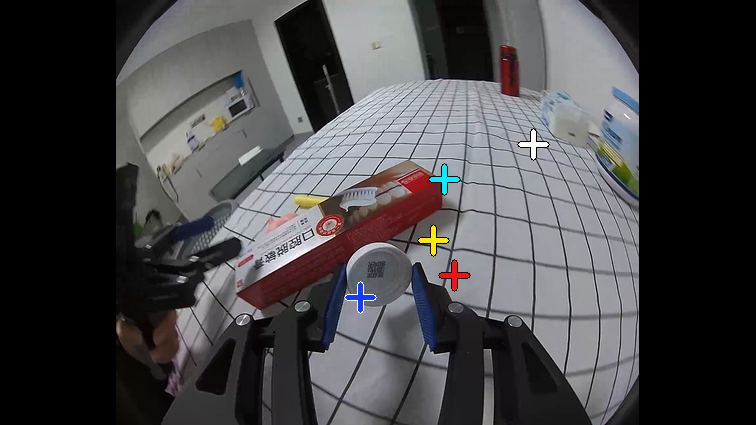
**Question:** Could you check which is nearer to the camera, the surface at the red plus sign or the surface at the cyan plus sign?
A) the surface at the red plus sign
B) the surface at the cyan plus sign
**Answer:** A)

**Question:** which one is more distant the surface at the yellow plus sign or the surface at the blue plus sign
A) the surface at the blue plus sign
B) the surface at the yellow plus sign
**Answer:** B)

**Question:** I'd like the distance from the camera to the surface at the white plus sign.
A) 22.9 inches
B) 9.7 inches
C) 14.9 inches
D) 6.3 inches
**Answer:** B)

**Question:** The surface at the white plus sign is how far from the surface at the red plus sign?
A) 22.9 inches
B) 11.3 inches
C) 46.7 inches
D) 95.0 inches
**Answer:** B)

